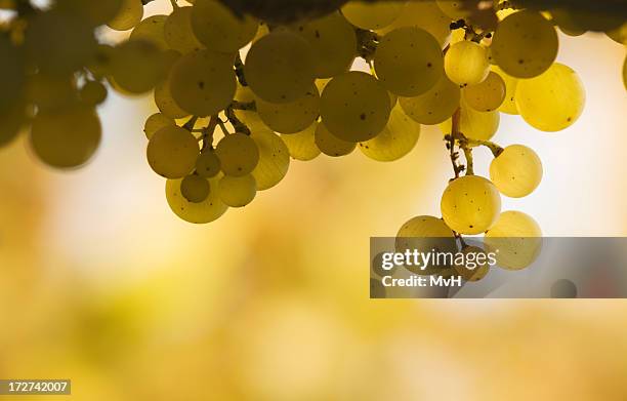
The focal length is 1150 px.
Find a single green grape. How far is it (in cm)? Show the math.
Location: (281, 67)
Endpoints: (257, 95), (302, 38)
Size in the image = sqrt((302 - 257)^2 + (95 - 38)^2) = 73 px
Real size: about 1.6 cm
Depth = focal length * real size / size in the image = 1150 * 1.6 / 73 = 25.2 cm
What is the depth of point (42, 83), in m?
0.198
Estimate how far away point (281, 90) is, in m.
0.246
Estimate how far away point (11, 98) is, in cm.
19.1
